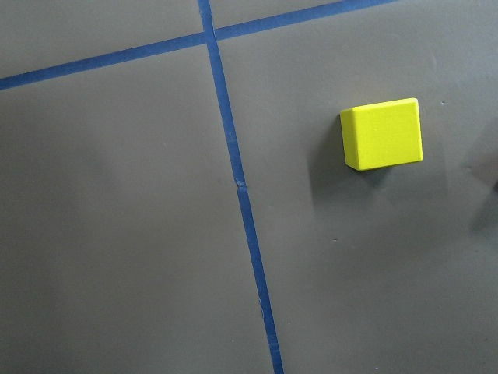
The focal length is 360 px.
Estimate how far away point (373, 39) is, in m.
0.310
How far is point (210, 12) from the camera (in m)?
0.312
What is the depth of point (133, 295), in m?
0.357
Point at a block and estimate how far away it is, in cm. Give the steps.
Pixel: (381, 132)
Edges: (377, 104), (387, 166)
Size in the image = √((387 - 377)² + (166 - 104)²) = 63 px
Real size ≈ 4.8 cm
Depth = focal length · real size / size in the image = 360 · 4.8 / 63 = 27.4 cm
